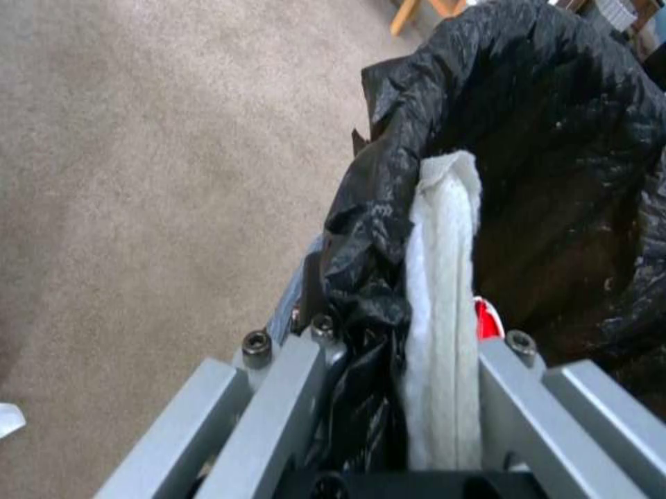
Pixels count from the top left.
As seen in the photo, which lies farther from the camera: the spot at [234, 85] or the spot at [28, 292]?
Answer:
spot at [234, 85]
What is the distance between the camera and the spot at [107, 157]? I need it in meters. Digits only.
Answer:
0.516
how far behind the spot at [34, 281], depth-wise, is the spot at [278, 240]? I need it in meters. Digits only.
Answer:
0.198
